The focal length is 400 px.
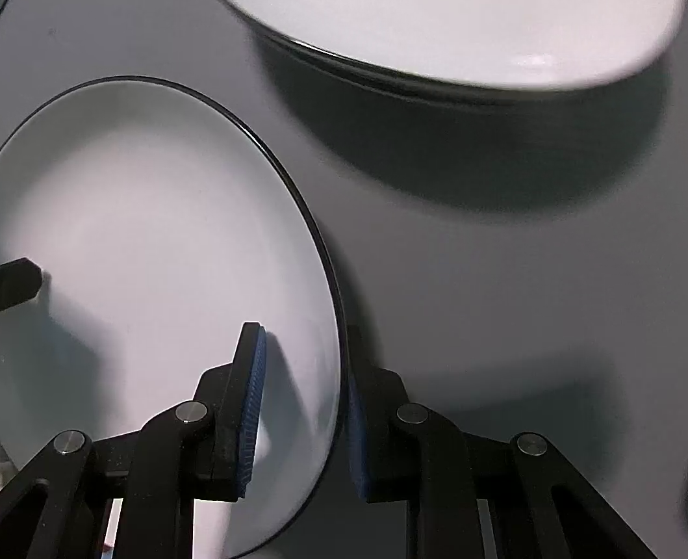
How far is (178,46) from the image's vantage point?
13.1 cm

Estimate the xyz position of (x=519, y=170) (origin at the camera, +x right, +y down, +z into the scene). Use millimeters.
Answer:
(58, -34, 119)

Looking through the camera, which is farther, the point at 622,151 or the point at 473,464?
the point at 622,151

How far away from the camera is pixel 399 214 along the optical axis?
126 millimetres

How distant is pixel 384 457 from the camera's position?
0.073 meters

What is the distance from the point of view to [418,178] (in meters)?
0.124

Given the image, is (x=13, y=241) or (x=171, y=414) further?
(x=13, y=241)

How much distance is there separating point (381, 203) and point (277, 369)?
0.061 metres

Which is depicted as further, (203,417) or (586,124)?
(586,124)

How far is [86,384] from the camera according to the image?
13.3cm

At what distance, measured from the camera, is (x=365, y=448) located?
75 millimetres

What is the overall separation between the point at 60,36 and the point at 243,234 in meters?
0.158

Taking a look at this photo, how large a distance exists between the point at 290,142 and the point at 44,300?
0.408 feet

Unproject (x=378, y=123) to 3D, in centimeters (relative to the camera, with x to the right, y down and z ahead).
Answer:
(1.2, -5.1, 12.4)

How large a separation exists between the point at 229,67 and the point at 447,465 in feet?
0.470

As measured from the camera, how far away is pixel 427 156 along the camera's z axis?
0.123 m

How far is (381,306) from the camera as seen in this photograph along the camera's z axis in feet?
0.422

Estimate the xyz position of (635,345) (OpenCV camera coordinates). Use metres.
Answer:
(0.108, 0.027, 0.118)

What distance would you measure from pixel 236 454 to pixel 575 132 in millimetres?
138

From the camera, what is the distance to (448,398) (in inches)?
5.03

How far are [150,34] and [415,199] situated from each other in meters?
0.131
